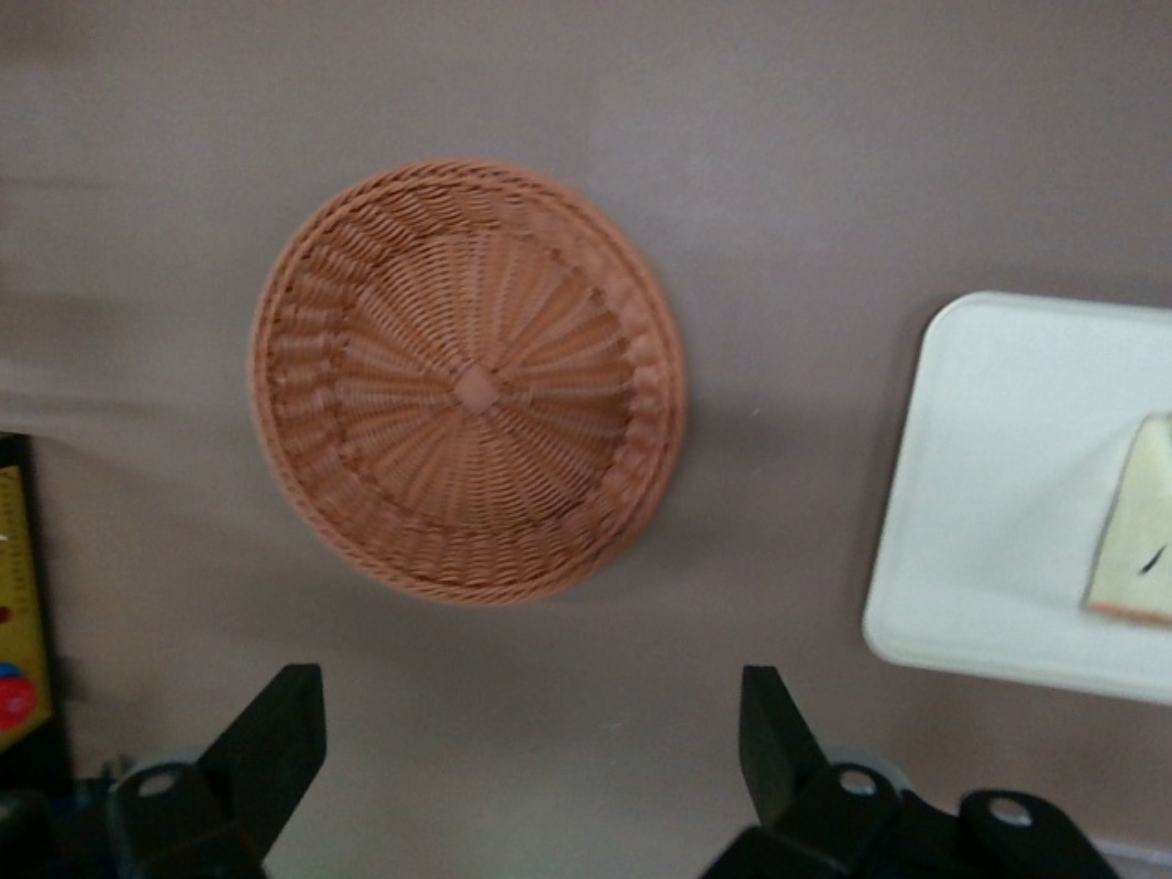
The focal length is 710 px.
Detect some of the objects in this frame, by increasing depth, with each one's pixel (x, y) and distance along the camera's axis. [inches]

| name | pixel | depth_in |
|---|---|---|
| white plastic tray | [1024, 412] | 18.5 |
| brown wicker basket | [469, 383] | 19.8 |
| yellow black control box | [33, 753] | 24.2 |

